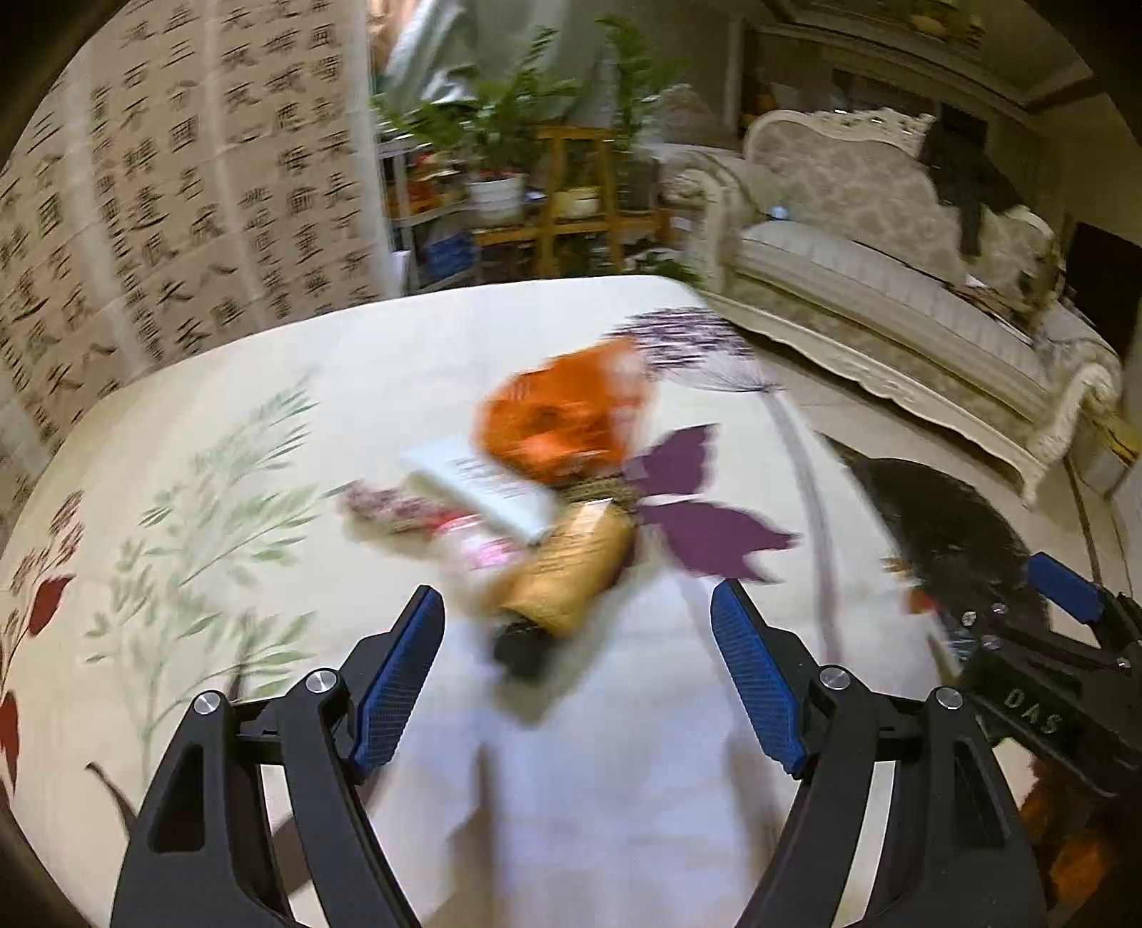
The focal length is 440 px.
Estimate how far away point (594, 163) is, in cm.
95.5
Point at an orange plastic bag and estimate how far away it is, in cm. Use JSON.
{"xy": [564, 420], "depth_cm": 17.2}
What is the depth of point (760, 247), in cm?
120.6
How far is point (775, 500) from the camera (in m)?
0.192
